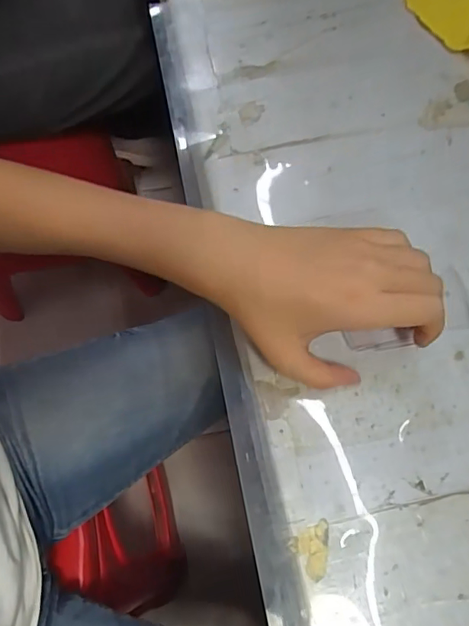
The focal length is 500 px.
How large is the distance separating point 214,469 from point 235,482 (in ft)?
0.165

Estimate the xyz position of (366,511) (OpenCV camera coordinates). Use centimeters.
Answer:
(7.5, 11.3, 27.4)

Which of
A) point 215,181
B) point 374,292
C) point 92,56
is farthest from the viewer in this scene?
point 92,56

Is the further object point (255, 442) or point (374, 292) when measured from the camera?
point (255, 442)

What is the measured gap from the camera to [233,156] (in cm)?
36.5

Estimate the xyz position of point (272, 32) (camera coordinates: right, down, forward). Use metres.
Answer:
(0.029, -0.212, 0.408)

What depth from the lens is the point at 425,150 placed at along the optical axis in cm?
37.1

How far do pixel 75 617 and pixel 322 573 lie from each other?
30.4 centimetres

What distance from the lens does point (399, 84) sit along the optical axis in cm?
39.0

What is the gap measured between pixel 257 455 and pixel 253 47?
1.005 feet

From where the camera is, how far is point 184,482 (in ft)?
3.238

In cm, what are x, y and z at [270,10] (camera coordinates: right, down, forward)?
(2.8, -23.1, 41.4)

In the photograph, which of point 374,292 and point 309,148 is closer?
point 374,292

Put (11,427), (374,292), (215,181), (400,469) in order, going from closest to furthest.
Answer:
(374,292), (400,469), (215,181), (11,427)

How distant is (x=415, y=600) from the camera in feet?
0.847

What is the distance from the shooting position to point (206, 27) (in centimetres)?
41.2

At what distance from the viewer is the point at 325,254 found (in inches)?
10.17

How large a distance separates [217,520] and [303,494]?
750 millimetres

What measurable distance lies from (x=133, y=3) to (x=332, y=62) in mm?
288

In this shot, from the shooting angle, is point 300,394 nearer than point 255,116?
Yes

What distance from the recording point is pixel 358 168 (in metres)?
0.362

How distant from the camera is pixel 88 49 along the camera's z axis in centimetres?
58.2

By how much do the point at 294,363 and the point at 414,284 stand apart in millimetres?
75
